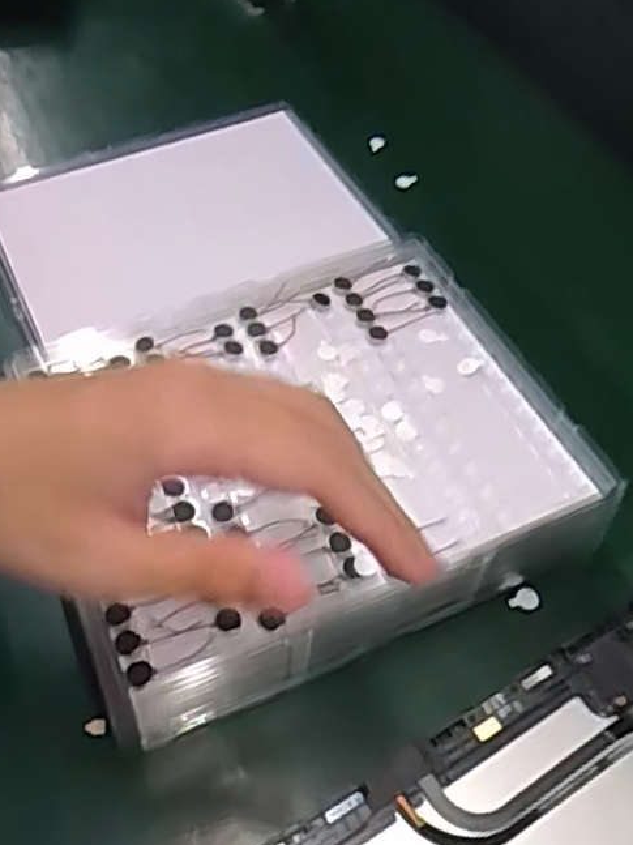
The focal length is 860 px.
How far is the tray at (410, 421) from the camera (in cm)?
37.6
